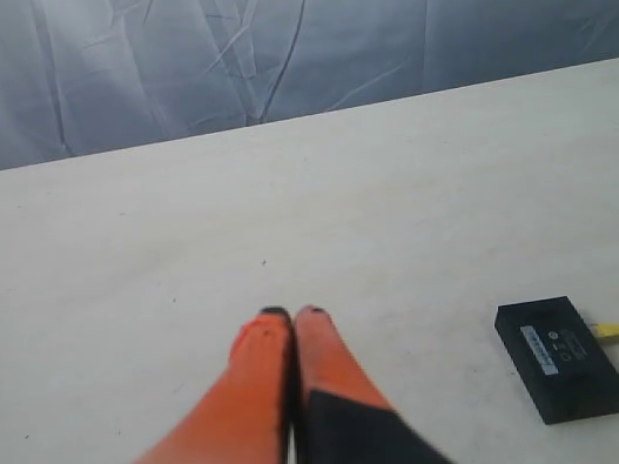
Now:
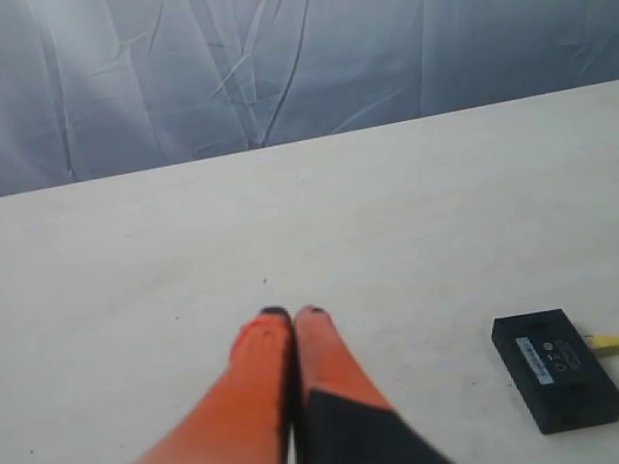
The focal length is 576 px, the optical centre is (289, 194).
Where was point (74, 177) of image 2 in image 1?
[68, 151]
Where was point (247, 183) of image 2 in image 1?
[245, 161]
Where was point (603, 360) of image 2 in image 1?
[608, 349]
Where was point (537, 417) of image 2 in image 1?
[540, 407]
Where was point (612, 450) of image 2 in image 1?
[615, 441]
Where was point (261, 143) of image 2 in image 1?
[259, 118]
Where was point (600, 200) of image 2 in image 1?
[606, 182]
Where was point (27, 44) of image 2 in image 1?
[17, 13]
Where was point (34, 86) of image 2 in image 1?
[25, 57]
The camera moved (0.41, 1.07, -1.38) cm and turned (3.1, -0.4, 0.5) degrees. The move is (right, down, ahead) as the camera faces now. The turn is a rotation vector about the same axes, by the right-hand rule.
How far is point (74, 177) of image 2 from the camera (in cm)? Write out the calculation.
Match in image 1: (68, 151)
Lens distortion: small
Corrected for the turn = (68, 151) rotated by (-3.1, 0.4, -0.5) degrees = (73, 184)
Shift in y = 184 − 177 = 7 px, too small to triangulate
Depth by eye ≈ 83.0 cm
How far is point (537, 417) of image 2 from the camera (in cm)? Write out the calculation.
Match in image 1: (540, 407)
Lens distortion: small
Corrected for the turn = (540, 407) rotated by (-3.1, 0.4, -0.5) degrees = (552, 442)
Shift in y = 442 − 417 = 25 px
Pixels from centre = 442 − 194 = 248 px
Depth = (focal length × move down − pixels from centre × move ahead) / shift = (576 × 1.07 − 248 × (-1.38)) / 25 = (616.32 − (-342.24)) / 25 = 958.56 / 25 = 38.3 cm
